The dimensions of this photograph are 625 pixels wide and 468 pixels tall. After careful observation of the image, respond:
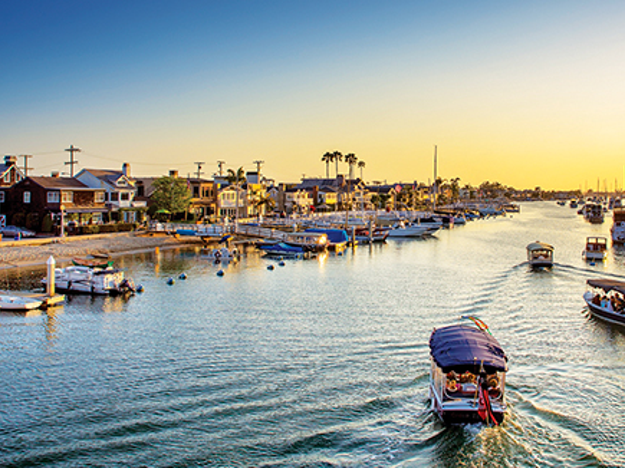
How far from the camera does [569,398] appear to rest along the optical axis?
21.5m

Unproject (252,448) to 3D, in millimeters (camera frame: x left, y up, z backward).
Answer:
(1866, -6835, -18398)

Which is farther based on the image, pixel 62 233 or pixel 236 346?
pixel 62 233

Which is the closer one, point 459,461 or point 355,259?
point 459,461

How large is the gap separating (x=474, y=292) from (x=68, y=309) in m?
30.2

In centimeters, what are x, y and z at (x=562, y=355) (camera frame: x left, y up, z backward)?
(-1247, -608, -2703)

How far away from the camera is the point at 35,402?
23.1m

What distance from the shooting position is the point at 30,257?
61866 mm

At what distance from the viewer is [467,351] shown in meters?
19.5

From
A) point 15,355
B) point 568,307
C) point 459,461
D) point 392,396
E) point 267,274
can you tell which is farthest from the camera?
point 267,274

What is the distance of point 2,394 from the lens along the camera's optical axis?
24161mm

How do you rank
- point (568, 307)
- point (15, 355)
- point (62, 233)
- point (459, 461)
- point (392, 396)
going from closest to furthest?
point (459, 461) < point (392, 396) < point (15, 355) < point (568, 307) < point (62, 233)

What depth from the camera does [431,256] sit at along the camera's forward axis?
7521 centimetres

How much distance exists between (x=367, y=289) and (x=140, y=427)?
30158mm

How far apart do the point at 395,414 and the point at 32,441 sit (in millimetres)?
12121

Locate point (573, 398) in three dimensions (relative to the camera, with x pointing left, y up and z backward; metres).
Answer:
(-10.38, -6.56, -21.46)

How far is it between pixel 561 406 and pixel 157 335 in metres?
22.1

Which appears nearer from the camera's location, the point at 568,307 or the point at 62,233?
the point at 568,307

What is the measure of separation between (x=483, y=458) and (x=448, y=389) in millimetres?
2816

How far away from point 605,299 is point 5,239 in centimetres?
6686

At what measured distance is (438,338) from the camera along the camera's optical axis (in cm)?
2185

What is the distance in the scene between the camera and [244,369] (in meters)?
26.2

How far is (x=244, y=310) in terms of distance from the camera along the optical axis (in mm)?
40048
